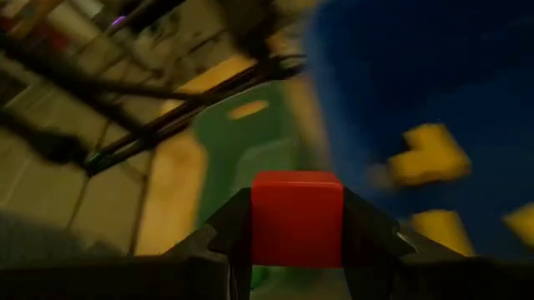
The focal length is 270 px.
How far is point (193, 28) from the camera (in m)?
2.674
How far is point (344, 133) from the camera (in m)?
0.188
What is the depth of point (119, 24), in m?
0.848
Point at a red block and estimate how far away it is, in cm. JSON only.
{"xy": [297, 218], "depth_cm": 8.8}
